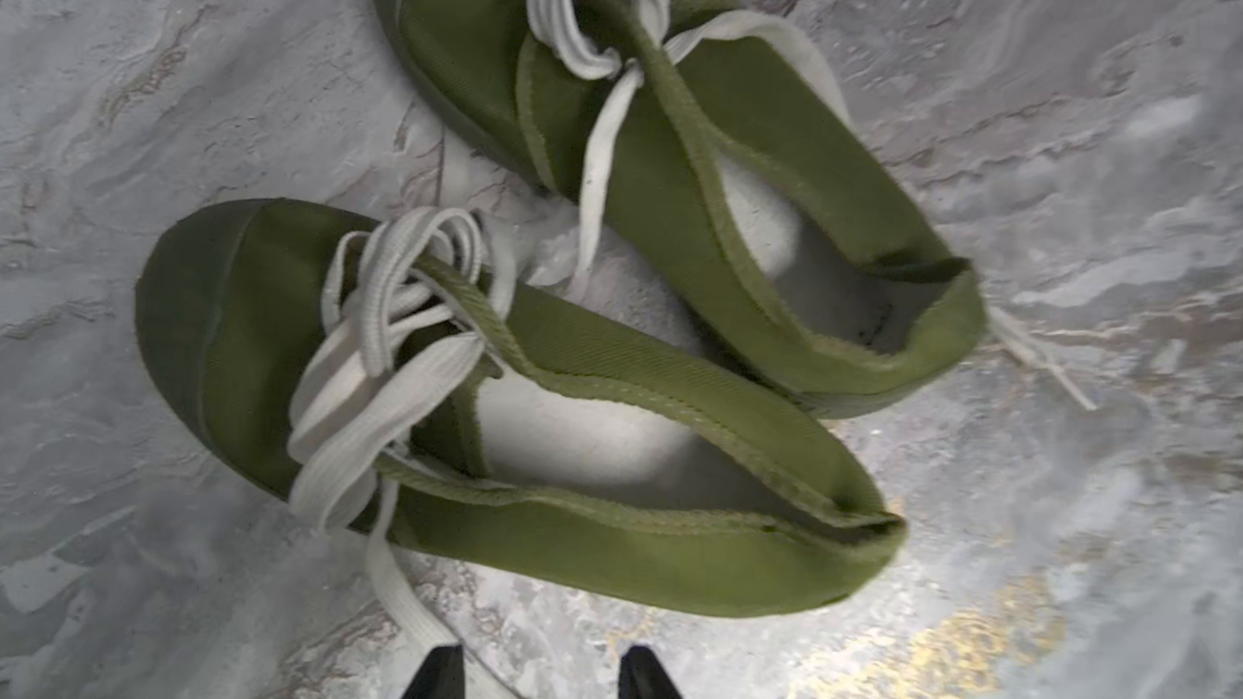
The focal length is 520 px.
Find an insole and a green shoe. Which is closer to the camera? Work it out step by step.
Insole: at (605, 450), depth ≈ 20.7 cm
Green shoe: at (688, 197), depth ≈ 15.2 cm
Compare the depths: 15.2 < 20.7
Closer to the camera: green shoe
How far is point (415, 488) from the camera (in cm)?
16.7
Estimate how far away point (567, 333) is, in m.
0.160
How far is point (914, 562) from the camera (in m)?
0.196
